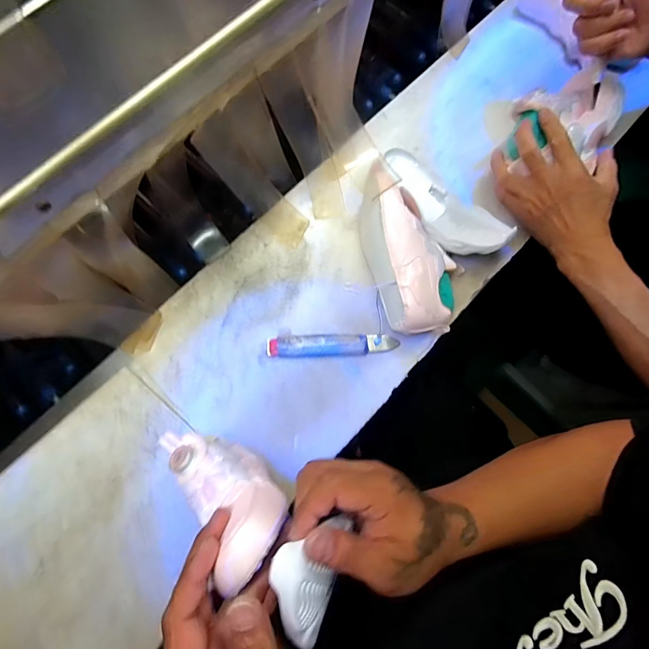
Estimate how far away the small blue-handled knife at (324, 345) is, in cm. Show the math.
Edge pixels: (266, 348), (399, 343)
True size across the line of sight ≈ 17.2 cm
Size in pixels = √((399 - 266)² + (348 - 343)²) = 133 px
Focal length ≈ 380 px
Depth = focal length × true size / size in pixels = 380 × 17.2 / 133 = 49.1 cm
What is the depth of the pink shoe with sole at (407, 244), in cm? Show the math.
Edge pixels: (378, 157), (441, 330)
True size across the line of sight ≈ 23.7 cm
Size in pixels = √((441 - 378)² + (330 - 157)²) = 184 px
Depth = focal length × true size / size in pixels = 380 × 23.7 / 184 = 48.9 cm
